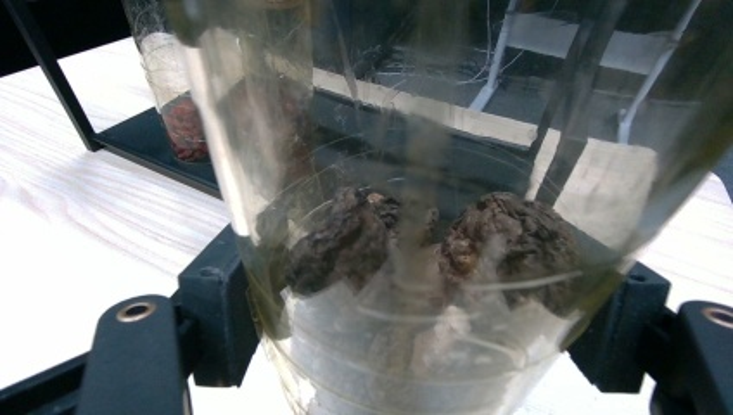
less depth (pixel 104,151 vs pixel 607,360) ... pixel 607,360
pixel 486,325 depth (from camera) (centimetres) ... 5.8
camera-to-pixel 479,324 distance (centimetres) ... 5.7
pixel 497,343 range from camera (centimetres) ... 6.0
depth diff pixel 120,144 - pixel 63,239 (centimetres) ... 6.9
